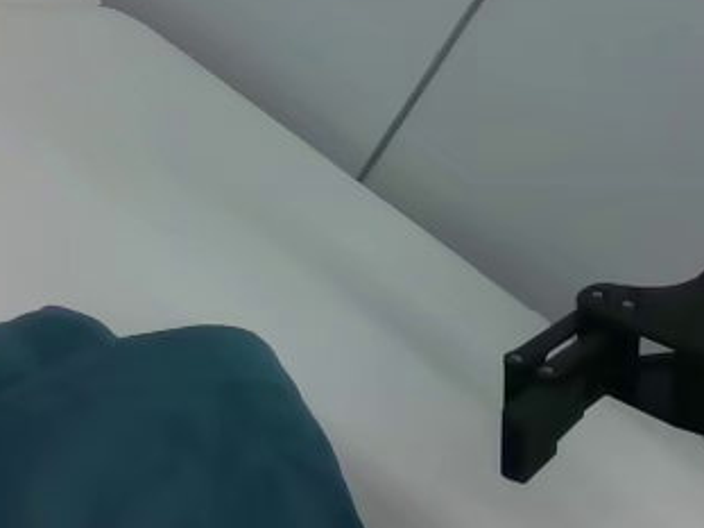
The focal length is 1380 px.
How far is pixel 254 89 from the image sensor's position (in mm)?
936

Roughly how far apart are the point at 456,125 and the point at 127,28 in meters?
0.223

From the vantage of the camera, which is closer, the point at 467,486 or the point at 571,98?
the point at 467,486

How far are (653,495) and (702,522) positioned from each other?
0.032 m

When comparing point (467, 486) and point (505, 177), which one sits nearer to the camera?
point (467, 486)

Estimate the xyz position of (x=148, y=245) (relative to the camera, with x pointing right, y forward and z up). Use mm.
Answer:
(-91, 613, 8)

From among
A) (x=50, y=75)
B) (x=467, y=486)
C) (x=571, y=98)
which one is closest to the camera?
(x=467, y=486)

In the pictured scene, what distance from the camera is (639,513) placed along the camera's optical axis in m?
0.682

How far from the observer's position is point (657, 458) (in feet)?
2.508

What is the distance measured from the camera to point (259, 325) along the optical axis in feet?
2.008

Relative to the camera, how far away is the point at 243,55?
934 millimetres

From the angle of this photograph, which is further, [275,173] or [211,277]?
[275,173]

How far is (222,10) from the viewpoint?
93.2 cm

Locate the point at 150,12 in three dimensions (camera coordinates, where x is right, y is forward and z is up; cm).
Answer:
(-14.0, 94.8, 17.5)

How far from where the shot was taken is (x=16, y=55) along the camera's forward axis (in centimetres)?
72.2

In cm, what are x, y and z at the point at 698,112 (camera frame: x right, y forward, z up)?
(21.3, 85.3, 9.4)

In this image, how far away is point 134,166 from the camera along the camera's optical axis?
0.686m

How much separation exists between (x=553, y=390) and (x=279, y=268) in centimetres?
27.6

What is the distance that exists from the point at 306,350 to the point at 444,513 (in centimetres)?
10.0

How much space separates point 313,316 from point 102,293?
0.132 meters

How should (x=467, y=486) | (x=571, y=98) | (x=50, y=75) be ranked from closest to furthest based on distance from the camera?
(x=467, y=486) < (x=50, y=75) < (x=571, y=98)

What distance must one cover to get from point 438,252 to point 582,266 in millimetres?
103

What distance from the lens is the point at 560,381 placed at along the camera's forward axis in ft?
1.393
